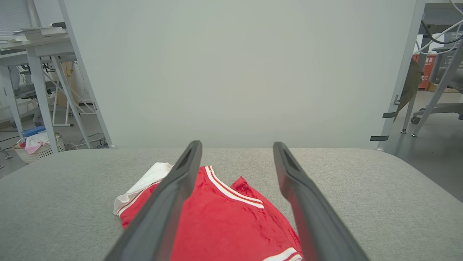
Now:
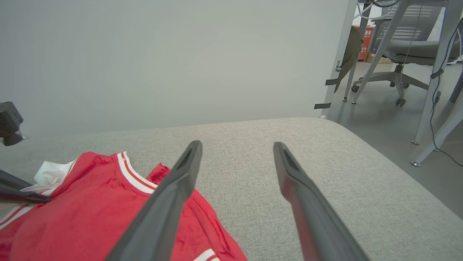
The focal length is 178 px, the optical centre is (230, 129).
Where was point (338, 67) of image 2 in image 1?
[397, 101]
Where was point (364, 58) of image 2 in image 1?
[425, 87]
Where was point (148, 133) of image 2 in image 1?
[220, 152]
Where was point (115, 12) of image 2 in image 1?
[198, 55]
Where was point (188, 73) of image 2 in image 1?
[249, 102]
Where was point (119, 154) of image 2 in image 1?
[206, 167]
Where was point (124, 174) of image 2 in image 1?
[212, 182]
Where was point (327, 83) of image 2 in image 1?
[384, 116]
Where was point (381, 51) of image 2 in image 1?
[446, 82]
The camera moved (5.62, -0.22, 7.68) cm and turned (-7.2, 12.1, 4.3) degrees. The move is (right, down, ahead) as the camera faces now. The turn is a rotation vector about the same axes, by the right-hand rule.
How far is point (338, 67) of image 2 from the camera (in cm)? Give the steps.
In image 1: (397, 101)
Lens distortion: too large to triangulate
Depth by eye ≈ 61.2 cm
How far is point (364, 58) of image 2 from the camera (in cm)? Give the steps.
In image 1: (425, 87)
Lens distortion: too large to triangulate
Depth by eye ≈ 264.8 cm
